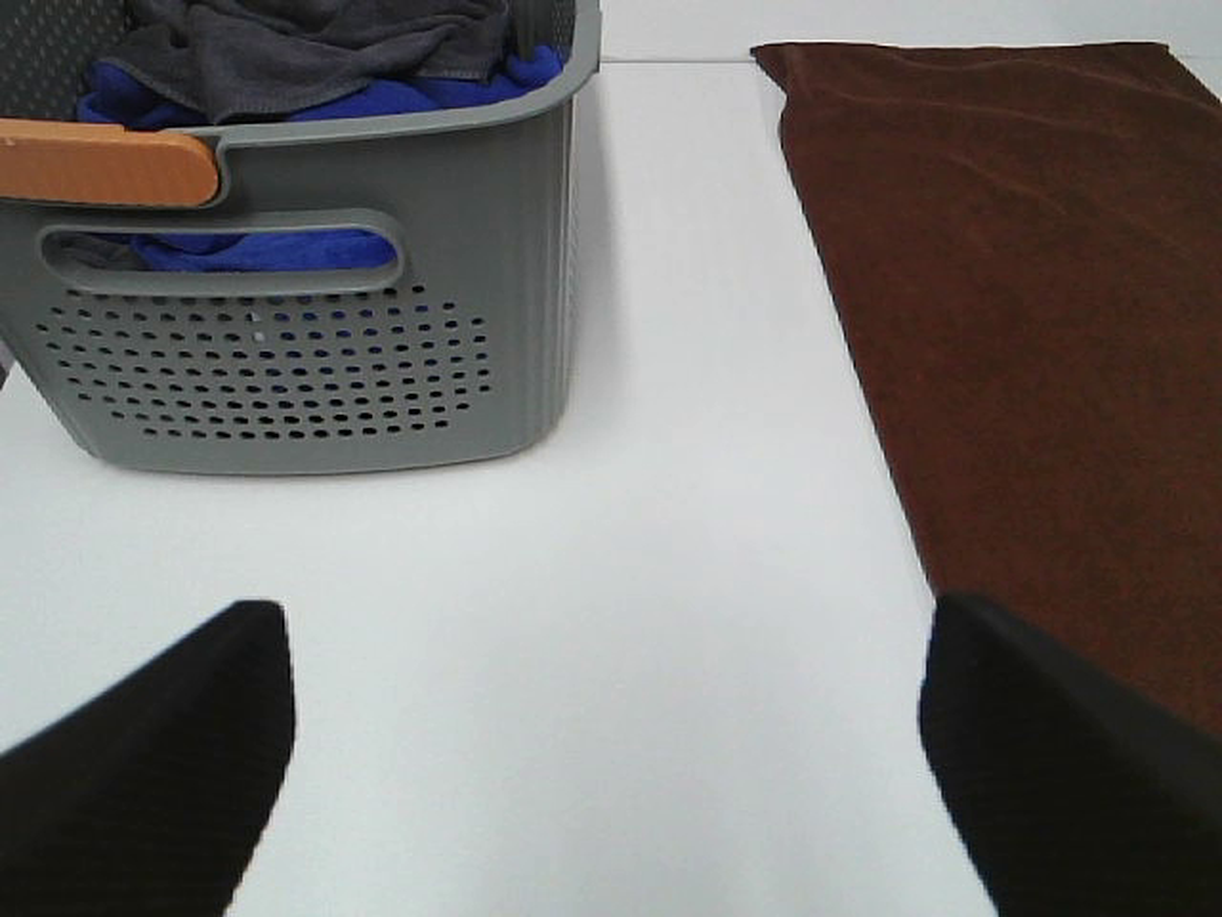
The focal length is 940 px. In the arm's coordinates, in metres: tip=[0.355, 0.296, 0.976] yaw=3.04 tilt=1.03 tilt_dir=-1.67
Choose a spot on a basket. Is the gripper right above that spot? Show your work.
Basket: at (327, 365)
Where the gripper would land: below the picture
Gap right in the picture ~ -0.108 m
Gap up in the picture ~ 0.202 m
Picture right, in the arm's axes = (cos(yaw), sin(yaw)) = (cos(3.04), sin(3.04)) = (-0.995, 0.101)
Picture up, in the arm's axes = (-sin(yaw), cos(yaw)) = (-0.101, -0.995)
Move = gap right * picture right + gap up * picture up = -0.108 * (-0.995, 0.101) + 0.202 * (-0.101, -0.995) = (0.087, -0.212) m
New position = tip + move = (0.355, 0.296) + (0.087, -0.212) = (0.442, 0.084) m
Distance to move = sqrt(0.087**2 + (-0.212)**2) = 0.229 m
Lined up (within 0.02 m)? 0.229 >= 0.02, so no
